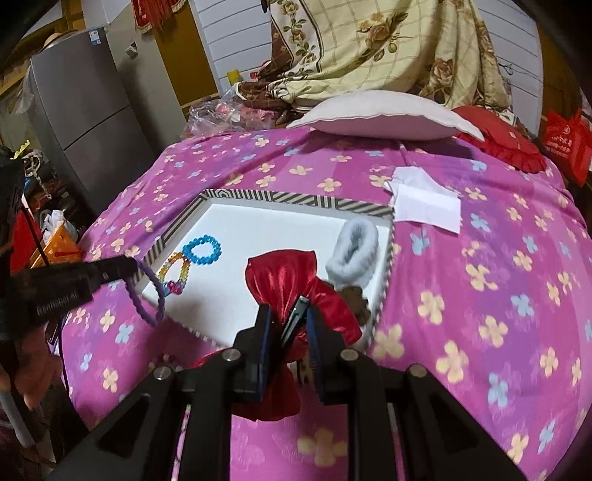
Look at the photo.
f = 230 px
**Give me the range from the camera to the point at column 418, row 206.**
0.282 m

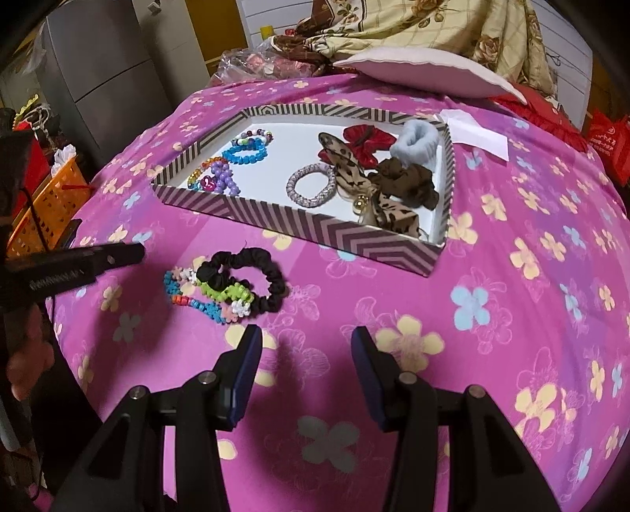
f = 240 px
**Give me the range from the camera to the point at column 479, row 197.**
0.197 m

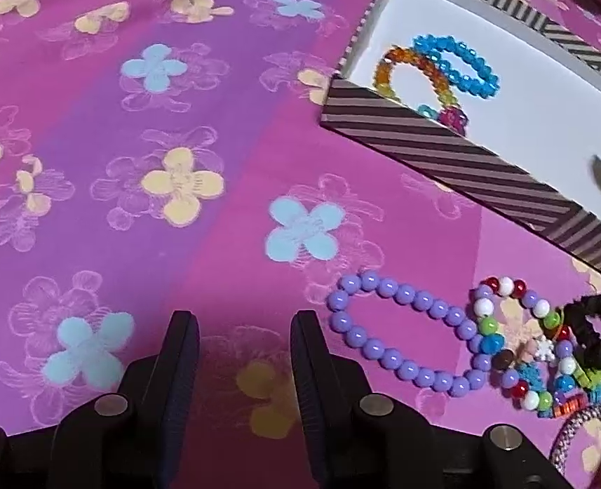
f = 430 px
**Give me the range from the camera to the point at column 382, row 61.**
0.261 m

